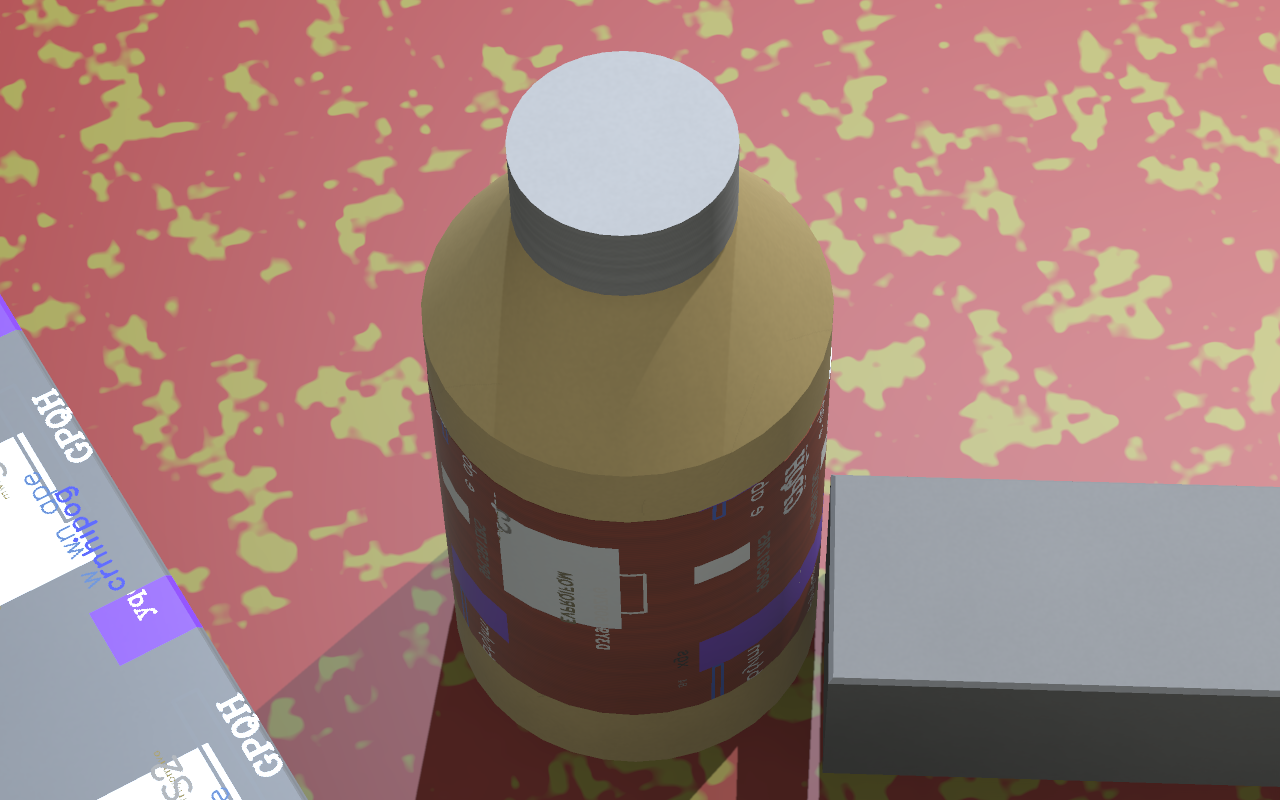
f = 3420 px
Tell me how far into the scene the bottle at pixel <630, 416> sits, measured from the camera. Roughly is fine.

I'd estimate 45 cm.

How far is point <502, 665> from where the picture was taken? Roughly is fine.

About 51 cm.

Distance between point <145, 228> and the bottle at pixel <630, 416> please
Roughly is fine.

Roughly 16 cm.

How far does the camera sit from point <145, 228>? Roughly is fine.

58 cm, roughly.

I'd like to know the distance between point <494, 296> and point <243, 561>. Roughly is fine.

approx 11 cm

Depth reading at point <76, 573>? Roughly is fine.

About 45 cm from the camera.

